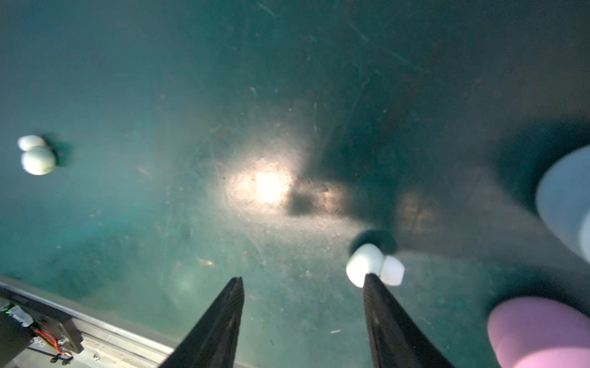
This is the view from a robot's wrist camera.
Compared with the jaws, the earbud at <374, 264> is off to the right.
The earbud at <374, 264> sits 9.9 cm from the camera.
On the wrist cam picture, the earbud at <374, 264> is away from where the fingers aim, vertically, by 0.7 cm up.
